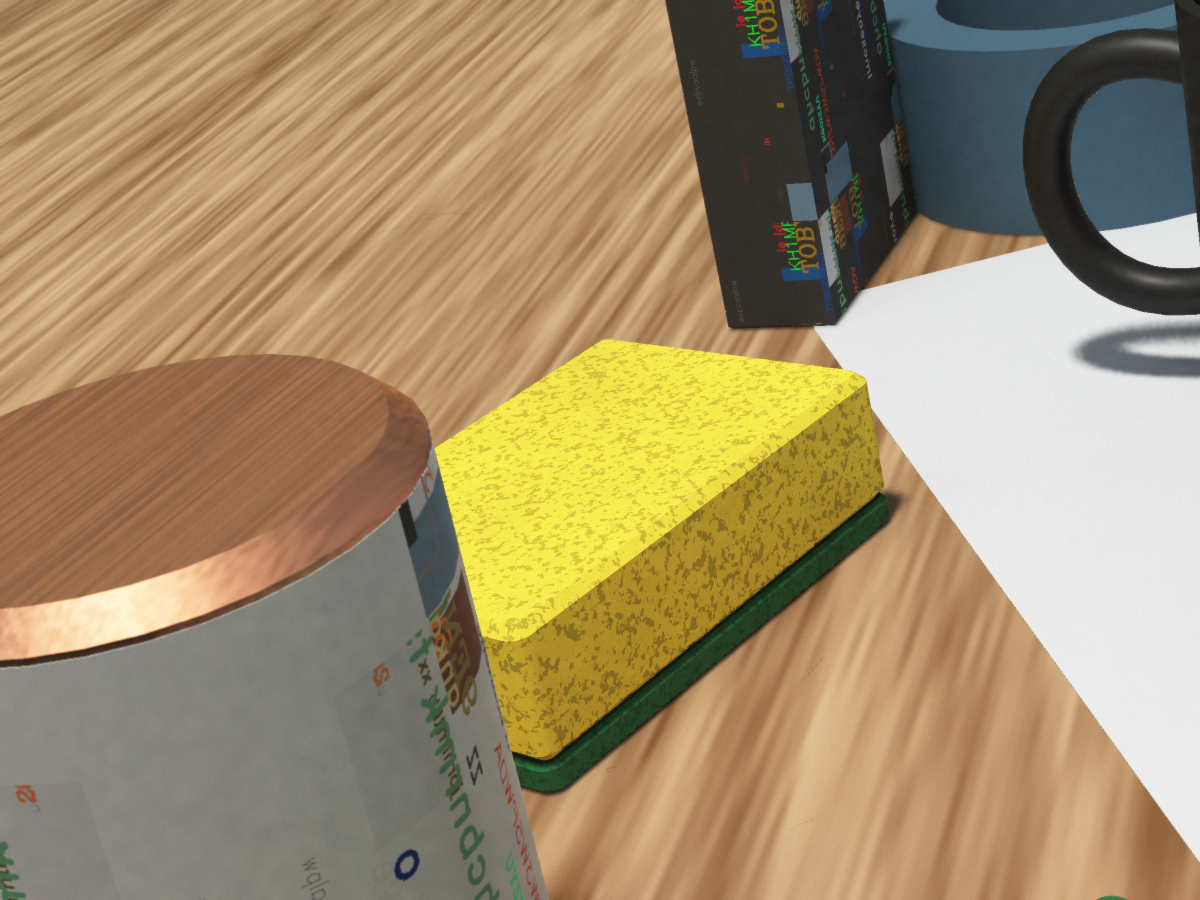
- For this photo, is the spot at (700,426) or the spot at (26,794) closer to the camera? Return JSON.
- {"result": "spot at (26,794)"}
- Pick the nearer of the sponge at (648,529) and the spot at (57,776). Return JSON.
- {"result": "spot at (57,776)"}
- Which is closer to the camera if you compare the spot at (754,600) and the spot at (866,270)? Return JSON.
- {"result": "spot at (754,600)"}
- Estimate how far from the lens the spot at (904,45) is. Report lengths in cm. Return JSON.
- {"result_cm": 60.1}
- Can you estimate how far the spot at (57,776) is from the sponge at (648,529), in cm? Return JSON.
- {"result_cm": 17.3}
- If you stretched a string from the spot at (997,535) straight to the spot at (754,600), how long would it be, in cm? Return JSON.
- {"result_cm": 5.1}
